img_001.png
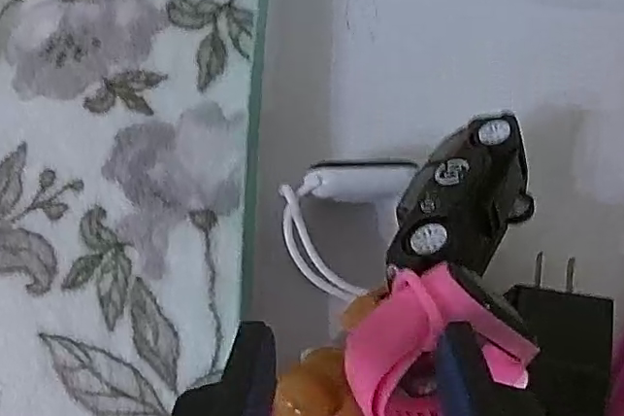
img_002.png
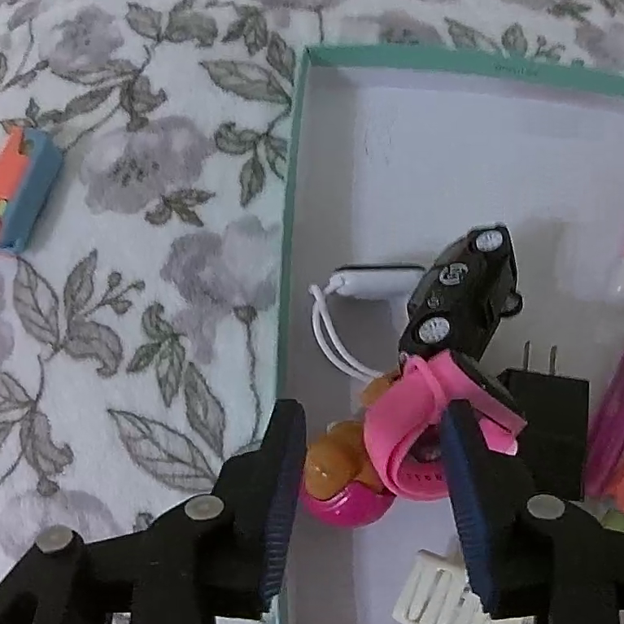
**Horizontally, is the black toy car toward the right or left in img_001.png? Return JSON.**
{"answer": "right"}

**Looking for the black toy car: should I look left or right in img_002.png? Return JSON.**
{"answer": "right"}

